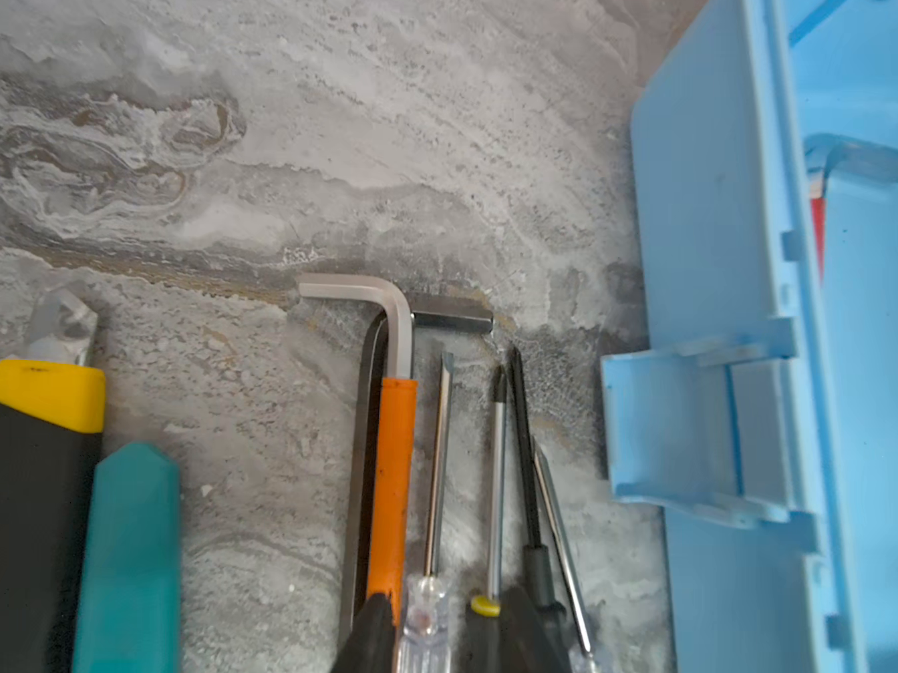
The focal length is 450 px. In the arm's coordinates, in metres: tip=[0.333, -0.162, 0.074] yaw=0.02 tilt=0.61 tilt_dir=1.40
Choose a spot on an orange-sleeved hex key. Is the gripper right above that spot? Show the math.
Orange-sleeved hex key: at (396, 475)
Going straight down, the gripper lands at: (416, 543)
Error right in the picture ≈ -0.008 m
Error up in the picture ≈ 0.023 m
Picture right, in the arm's axes = (cos(yaw), sin(yaw)) = (cos(0.02), sin(0.02)) = (1.000, 0.020)
Picture up, in the arm's axes = (-sin(yaw), cos(yaw)) = (-0.020, 1.000)
Move = error right × picture right + error up × picture up = -0.008 × (1.000, 0.020) + 0.023 × (-0.020, 1.000) = (-0.008, 0.023) m
Goal = tip + move = (0.333, -0.162) + (-0.008, 0.023) = (0.325, -0.139) m
Distance to move = √((-0.008)² + 0.023²) = 0.024 m
Lined up (within 0.02 m)? 0.024 ≥ 0.02, so no
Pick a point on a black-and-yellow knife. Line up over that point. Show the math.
Black-and-yellow knife: at (17, 502)
Going straight down, the gripper lands at: (416, 543)
Error right in the picture ≈ -0.118 m
Error up in the picture ≈ 0.018 m
Picture right, in the arm's axes = (cos(yaw), sin(yaw)) = (cos(0.02), sin(0.02)) = (1.000, 0.020)
Picture up, in the arm's axes = (-sin(yaw), cos(yaw)) = (-0.020, 1.000)
Move = error right × picture right + error up × picture up = -0.118 × (1.000, 0.020) + 0.018 × (-0.020, 1.000) = (-0.118, 0.016) m
Goal = tip + move = (0.333, -0.162) + (-0.118, 0.016) = (0.215, -0.146) m
Distance to move = √((-0.118)² + 0.016²) = 0.119 m
Lined up already (within 0.02 m)? 0.119 ≥ 0.02, so no
